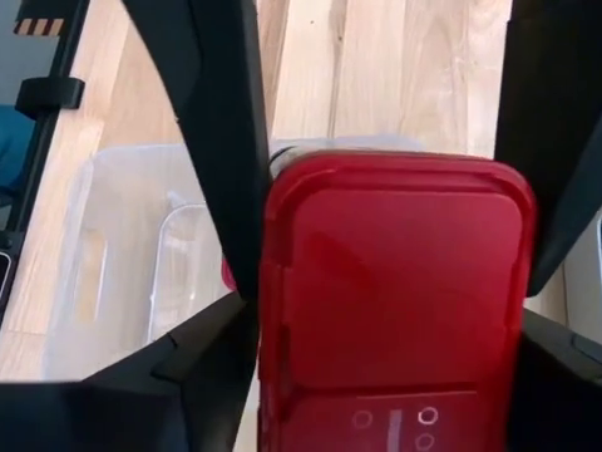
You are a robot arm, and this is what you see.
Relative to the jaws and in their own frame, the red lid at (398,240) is 0.2 centimeters to the right, 3.1 centimeters up and 3.6 centimeters back.
